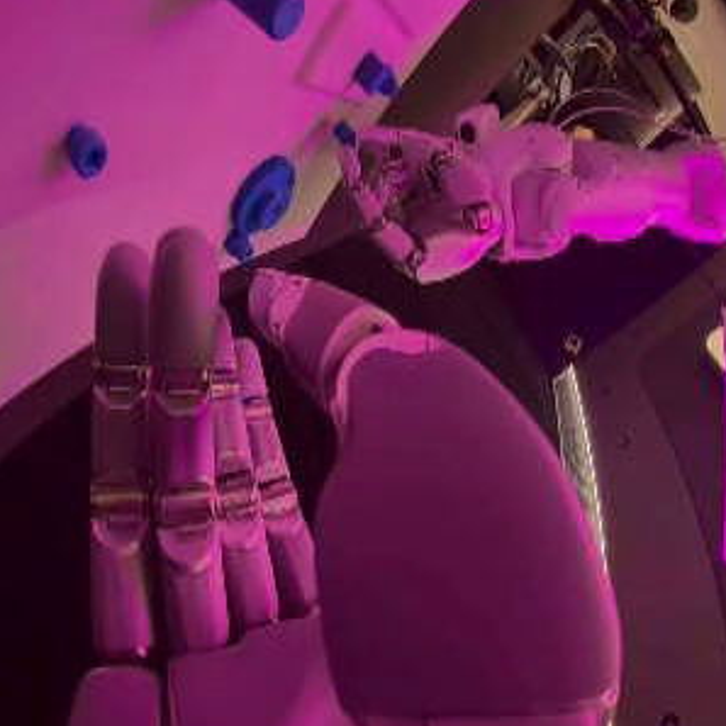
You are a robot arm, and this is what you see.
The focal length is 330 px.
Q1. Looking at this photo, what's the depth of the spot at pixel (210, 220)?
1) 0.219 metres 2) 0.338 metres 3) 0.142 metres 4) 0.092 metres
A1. 1)

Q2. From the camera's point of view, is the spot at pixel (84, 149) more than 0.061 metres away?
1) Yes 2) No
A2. 1)

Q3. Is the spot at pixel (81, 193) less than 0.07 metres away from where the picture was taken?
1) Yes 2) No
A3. 2)

